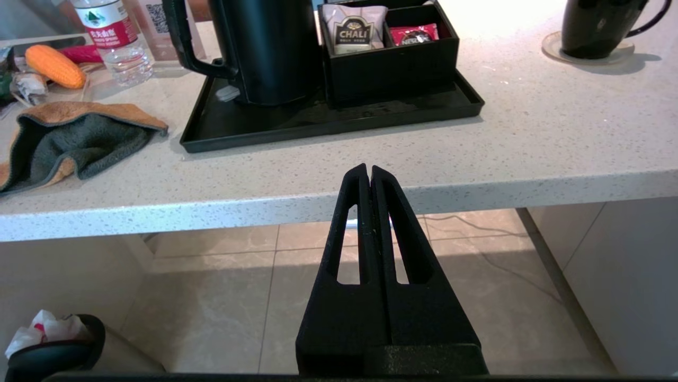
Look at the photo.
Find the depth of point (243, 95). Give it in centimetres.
46.6 centimetres

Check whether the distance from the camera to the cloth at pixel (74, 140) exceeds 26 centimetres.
Yes

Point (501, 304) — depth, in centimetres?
116.6 centimetres

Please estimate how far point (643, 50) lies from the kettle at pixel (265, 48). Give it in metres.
0.532 metres

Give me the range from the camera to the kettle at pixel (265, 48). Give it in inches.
16.7 inches

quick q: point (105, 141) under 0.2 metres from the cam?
No

